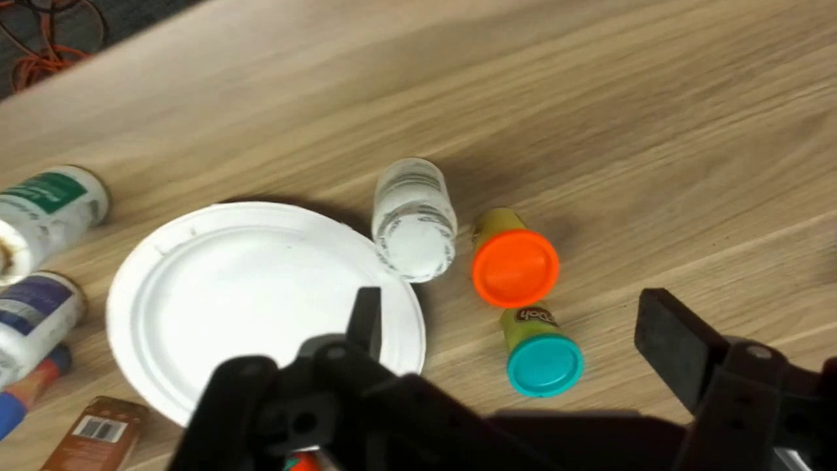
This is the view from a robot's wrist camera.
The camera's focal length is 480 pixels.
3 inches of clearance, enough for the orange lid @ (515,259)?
Yes
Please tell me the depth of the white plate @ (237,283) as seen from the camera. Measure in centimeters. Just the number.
33.4
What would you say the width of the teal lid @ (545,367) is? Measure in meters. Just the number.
0.052
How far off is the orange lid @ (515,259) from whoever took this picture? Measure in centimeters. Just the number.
28.2
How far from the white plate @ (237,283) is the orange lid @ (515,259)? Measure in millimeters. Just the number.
192
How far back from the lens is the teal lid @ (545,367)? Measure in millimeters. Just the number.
322
